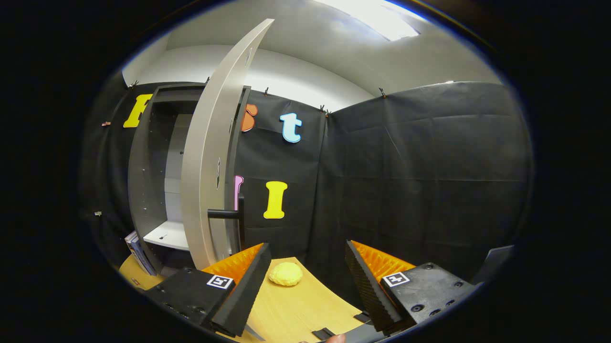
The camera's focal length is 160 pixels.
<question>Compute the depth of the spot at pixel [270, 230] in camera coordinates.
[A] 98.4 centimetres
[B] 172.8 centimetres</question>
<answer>A</answer>
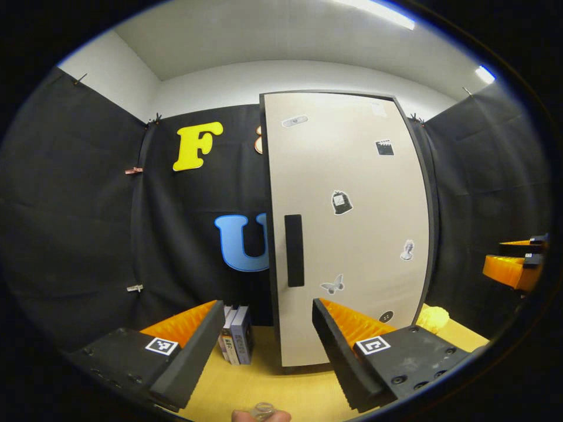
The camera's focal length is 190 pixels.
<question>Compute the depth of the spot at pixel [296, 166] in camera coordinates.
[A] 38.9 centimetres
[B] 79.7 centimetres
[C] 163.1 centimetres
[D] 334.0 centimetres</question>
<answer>A</answer>
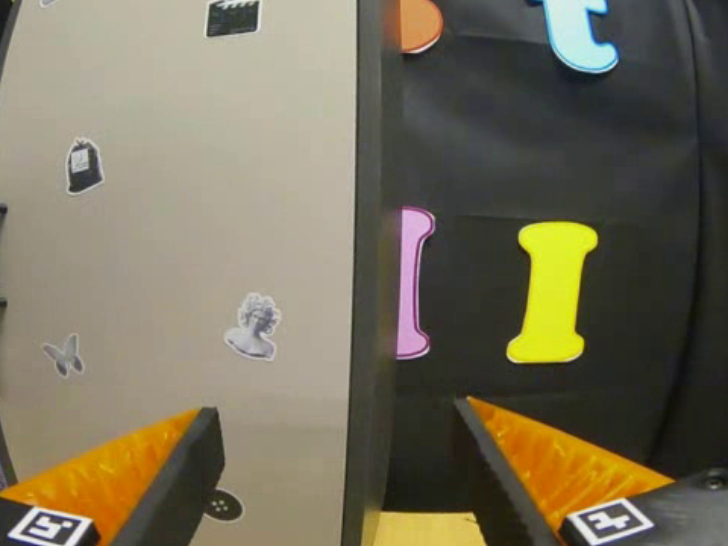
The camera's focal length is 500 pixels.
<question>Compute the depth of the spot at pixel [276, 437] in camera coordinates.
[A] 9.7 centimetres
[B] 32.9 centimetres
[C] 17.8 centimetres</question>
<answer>B</answer>
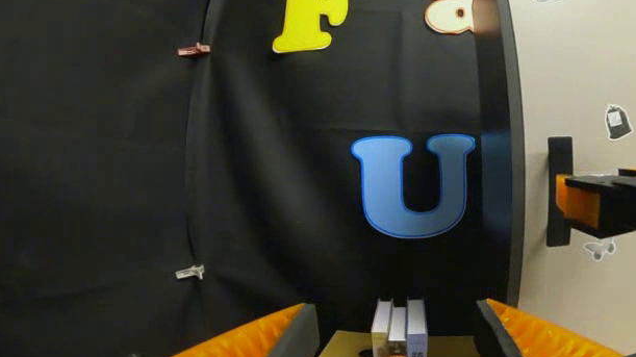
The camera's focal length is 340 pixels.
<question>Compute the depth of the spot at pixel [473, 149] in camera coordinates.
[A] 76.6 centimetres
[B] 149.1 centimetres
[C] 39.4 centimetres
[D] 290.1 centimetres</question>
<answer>A</answer>
